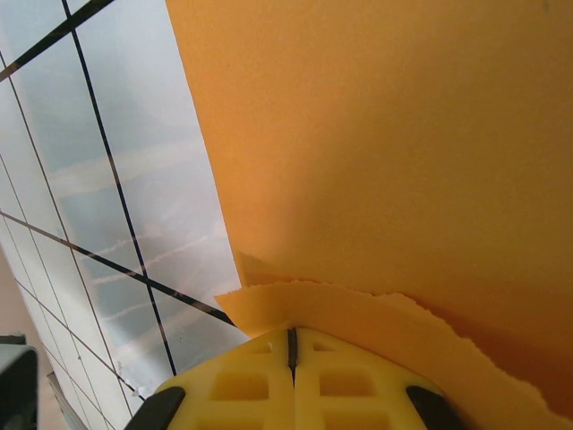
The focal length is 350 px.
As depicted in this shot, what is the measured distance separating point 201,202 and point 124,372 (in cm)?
18.8

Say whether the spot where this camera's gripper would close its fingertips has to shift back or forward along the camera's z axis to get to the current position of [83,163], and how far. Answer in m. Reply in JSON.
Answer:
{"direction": "forward", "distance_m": 0.063}

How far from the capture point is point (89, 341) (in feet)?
0.895

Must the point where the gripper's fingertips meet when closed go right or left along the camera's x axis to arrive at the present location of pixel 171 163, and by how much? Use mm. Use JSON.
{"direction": "left", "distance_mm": 37}

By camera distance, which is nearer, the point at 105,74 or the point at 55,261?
the point at 105,74

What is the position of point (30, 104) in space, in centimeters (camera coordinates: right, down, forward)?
(-13.0, -5.8, 17.9)

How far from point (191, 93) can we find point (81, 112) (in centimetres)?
7.6

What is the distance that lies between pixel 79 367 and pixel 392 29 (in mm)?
412

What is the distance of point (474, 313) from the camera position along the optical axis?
0.059 meters

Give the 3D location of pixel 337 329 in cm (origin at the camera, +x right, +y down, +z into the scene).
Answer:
(1.2, 2.5, 8.1)

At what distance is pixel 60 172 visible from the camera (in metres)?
0.183

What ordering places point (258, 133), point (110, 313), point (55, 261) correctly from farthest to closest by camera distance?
point (55, 261) → point (110, 313) → point (258, 133)

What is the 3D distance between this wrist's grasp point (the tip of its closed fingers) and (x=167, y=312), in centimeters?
7.5

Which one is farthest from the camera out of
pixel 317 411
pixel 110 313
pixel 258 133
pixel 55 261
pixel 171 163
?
pixel 55 261

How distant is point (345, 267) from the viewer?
0.242 feet

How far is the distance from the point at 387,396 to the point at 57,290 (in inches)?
12.36

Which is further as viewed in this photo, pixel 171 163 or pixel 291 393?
pixel 171 163

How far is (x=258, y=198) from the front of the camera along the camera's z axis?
0.085 meters

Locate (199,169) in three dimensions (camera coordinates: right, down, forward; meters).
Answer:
(-0.024, -0.014, 0.099)

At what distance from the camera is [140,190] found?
0.418ft

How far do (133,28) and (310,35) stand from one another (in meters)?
0.062

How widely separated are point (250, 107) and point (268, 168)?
0.55 inches

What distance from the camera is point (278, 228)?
0.275 ft

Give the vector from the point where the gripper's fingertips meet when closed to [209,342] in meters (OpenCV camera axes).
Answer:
(-0.030, 0.011, 0.038)

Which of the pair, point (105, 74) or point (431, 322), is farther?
point (105, 74)

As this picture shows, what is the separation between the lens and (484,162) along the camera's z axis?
0.166 ft

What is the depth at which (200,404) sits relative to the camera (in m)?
0.059
